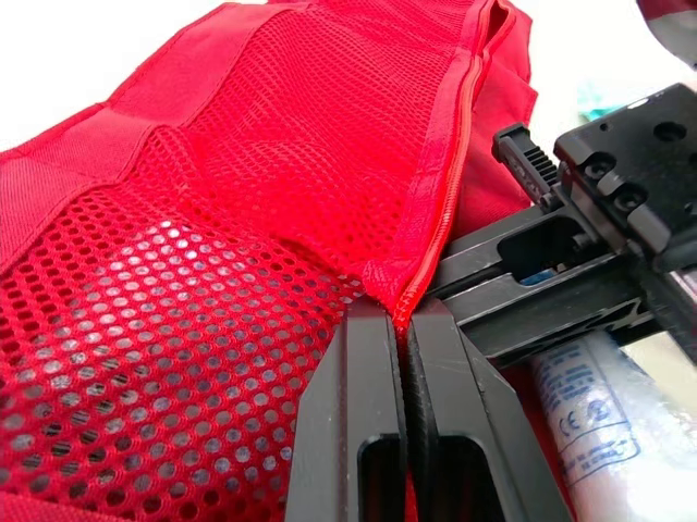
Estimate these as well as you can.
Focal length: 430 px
est. distance the white tube @ column 594, row 419 to the point at column 184, row 221 (cm): 11
the point at column 234, row 467 z distance from camera (cm): 8
the point at column 681, row 274 ↔ the point at column 81, row 245 distance (cm): 14
the point at column 290, row 23 distance from the point at column 341, row 256 (cm): 12
the white tube @ column 594, row 419 distance from viewpoint (cm): 10
distance from camera to the point at column 81, row 245 (cm): 11
